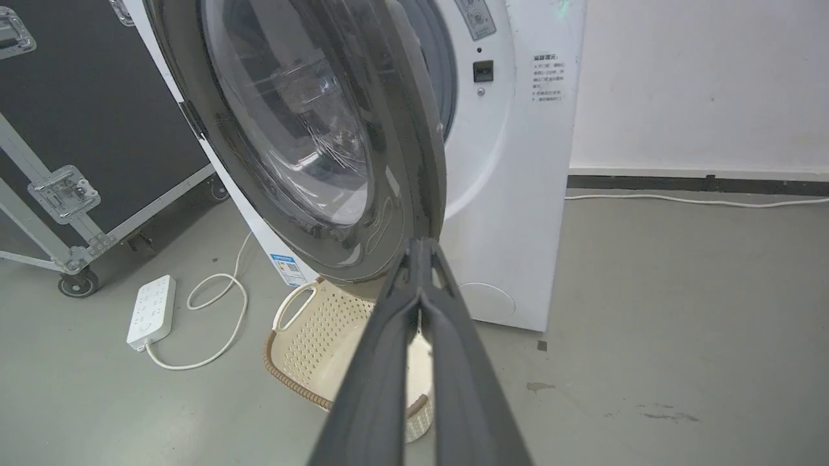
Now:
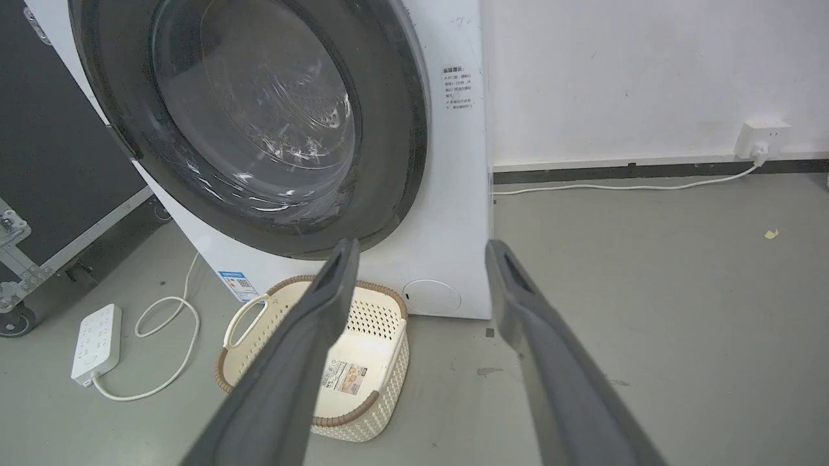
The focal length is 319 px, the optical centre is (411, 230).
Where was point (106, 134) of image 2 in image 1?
[177, 111]
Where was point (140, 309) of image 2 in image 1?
[193, 283]
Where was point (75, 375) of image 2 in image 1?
[130, 340]
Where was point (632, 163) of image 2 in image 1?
[711, 175]
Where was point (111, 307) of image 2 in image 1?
[167, 278]
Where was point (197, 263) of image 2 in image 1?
[249, 243]
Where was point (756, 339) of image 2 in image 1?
out of view
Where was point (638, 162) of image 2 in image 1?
[718, 174]
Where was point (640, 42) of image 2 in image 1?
[734, 41]
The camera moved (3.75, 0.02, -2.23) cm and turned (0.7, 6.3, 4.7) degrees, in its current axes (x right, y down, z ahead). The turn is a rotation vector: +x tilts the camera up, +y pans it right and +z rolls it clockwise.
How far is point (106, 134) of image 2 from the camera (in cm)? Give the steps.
Match in image 1: (177, 111)
Lens distortion: too large to triangulate
Depth ≈ 99.9 cm
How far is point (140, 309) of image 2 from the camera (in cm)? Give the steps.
Match in image 1: (193, 283)
Lens distortion: small
Without the rotation = (193, 283) rotated by (-0.7, -6.3, -4.7) degrees = (142, 313)
Shift in y = 313 − 309 = 4 px, too small to triangulate
Depth ≈ 88.6 cm
